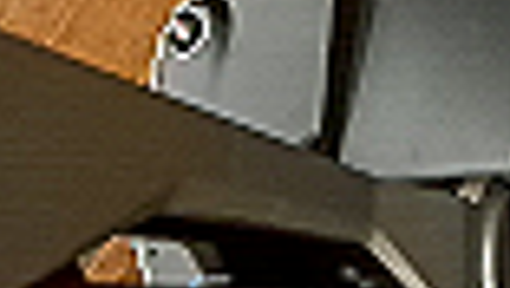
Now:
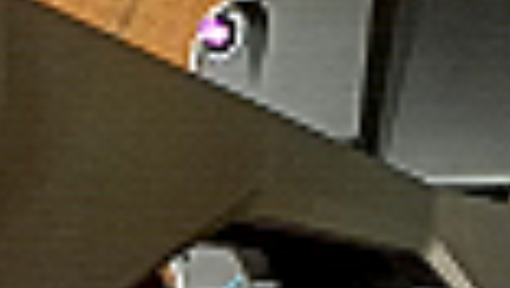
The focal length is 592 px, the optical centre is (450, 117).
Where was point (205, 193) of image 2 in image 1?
[124, 189]
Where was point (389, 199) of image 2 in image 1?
[326, 192]
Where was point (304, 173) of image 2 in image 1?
[231, 168]
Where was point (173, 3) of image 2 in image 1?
[142, 0]
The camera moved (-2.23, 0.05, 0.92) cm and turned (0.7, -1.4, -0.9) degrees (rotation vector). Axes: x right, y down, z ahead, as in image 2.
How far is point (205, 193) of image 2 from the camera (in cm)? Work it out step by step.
Match in image 1: (124, 189)
Lens distortion: small
Corrected for the turn = (124, 189) rotated by (-0.7, 1.4, 0.9) degrees = (141, 190)
Shift in x = 141 - 205 = -64 px
Pixels from centre = 141 - 450 = -309 px
Depth = (focal length × move right - pixels from centre × move ahead) / shift = (592 × (-2.23) - (-309) × 0.92) / (-64) = (-1320.16 - (-284.28)) / (-64) = -1035.88 / (-64) = 16.2 cm
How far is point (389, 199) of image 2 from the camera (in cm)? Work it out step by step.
Match in image 1: (326, 192)
Lens distortion: small
Corrected for the turn = (326, 192) rotated by (-0.7, 1.4, 0.9) degrees = (340, 197)
Shift in x = 340 - 389 = -49 px
Pixels from centre = 340 - 450 = -110 px
Depth = (focal length × move right - pixels from centre × move ahead) / shift = (592 × (-2.23) - (-110) × 0.92) / (-49) = (-1320.16 - (-101.2)) / (-49) = -1218.96 / (-49) = 24.9 cm
